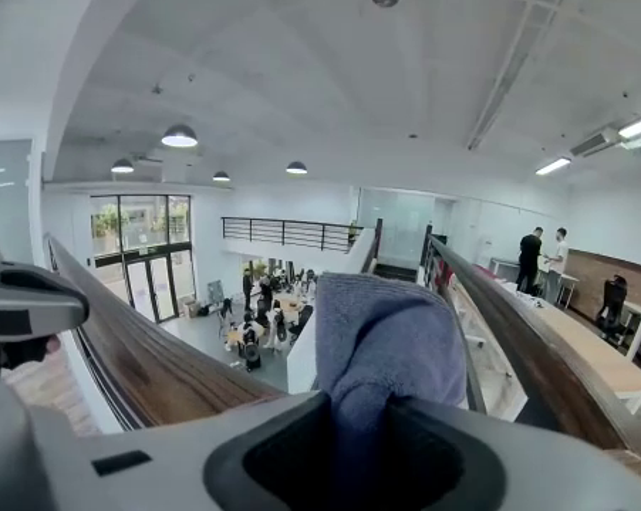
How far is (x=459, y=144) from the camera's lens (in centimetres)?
476.0

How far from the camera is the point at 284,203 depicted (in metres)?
7.767

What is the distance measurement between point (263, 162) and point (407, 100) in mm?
5200

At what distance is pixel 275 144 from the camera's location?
22.407 ft

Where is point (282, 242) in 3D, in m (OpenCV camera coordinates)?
(-1.388, -0.499, 7.870)

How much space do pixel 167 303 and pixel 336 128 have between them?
8228 millimetres

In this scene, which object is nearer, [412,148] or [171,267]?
[412,148]

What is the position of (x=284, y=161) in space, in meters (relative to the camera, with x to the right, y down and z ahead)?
(-1.220, -3.167, 7.129)

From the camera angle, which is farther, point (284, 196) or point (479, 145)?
point (284, 196)

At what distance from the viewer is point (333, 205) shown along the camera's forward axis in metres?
7.055

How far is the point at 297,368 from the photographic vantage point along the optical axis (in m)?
2.928

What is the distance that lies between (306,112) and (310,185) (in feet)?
8.492

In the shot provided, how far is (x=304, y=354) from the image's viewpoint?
3072mm

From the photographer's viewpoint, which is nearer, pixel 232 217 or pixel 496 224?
pixel 496 224

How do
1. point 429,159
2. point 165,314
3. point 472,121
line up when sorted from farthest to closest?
point 165,314, point 429,159, point 472,121

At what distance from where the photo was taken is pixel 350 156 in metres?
6.231

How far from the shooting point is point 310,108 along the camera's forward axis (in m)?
4.710

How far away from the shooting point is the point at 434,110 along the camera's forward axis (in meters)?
3.798

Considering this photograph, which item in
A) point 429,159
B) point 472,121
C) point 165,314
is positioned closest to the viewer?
point 472,121

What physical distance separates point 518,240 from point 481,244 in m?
1.053

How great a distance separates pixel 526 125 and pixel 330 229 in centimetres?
584.6

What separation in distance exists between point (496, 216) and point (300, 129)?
19.099 feet

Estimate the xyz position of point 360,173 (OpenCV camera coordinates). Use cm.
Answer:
(112.7, -244.7, 623.3)
